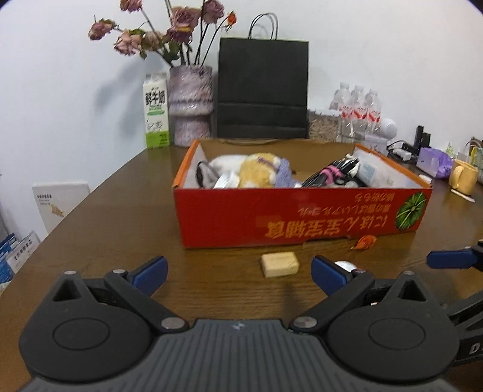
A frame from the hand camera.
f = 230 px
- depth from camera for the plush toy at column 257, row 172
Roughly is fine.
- 30cm.
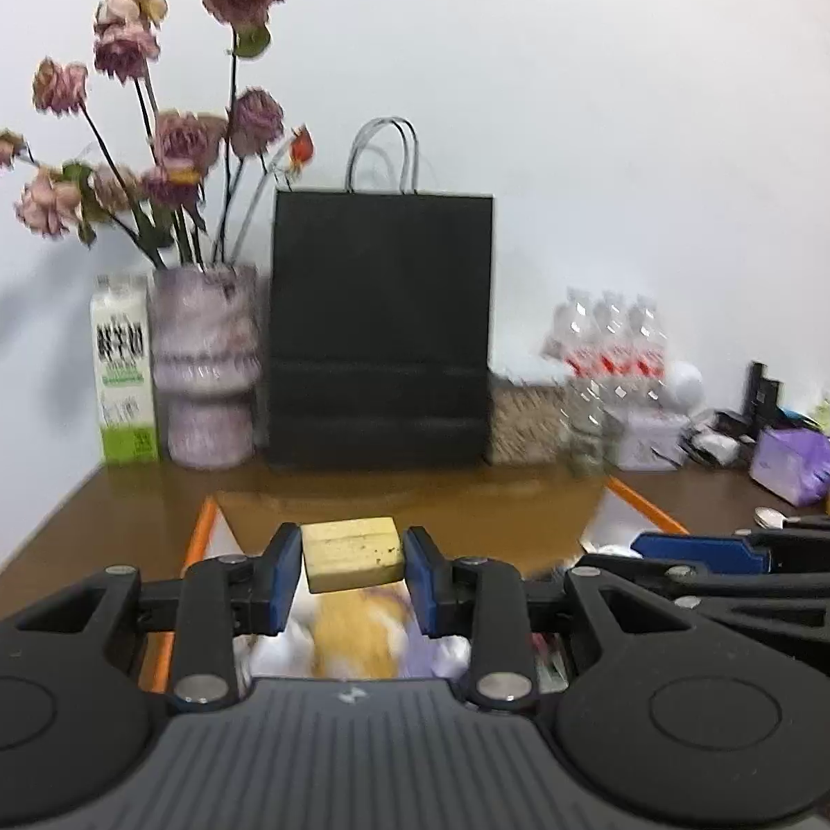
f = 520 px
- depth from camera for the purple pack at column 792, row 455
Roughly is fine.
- 47cm.
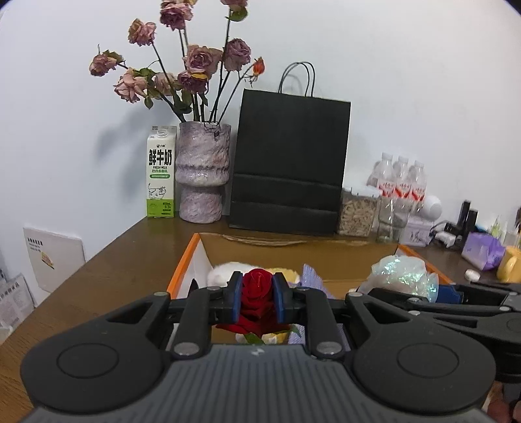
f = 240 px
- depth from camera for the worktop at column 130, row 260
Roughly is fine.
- 37cm.
